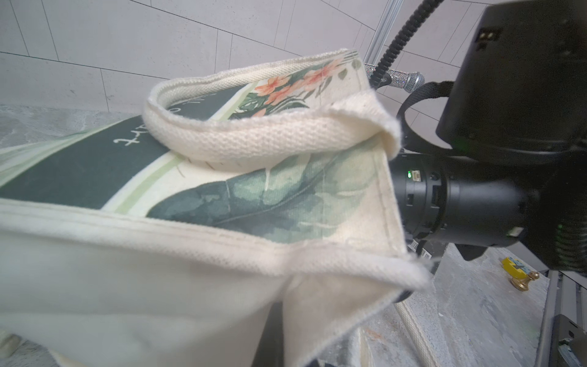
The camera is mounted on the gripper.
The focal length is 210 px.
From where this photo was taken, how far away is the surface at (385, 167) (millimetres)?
About 81 millimetres from the camera.

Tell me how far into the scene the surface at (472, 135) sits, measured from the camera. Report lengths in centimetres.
Approximately 10.9 centimetres.

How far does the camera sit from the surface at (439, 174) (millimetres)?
Around 124 millimetres.

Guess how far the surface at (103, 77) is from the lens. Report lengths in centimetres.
The surface at (103, 77) sits about 43.3 centimetres away.

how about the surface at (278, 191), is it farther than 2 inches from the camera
yes

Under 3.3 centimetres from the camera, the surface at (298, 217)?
no

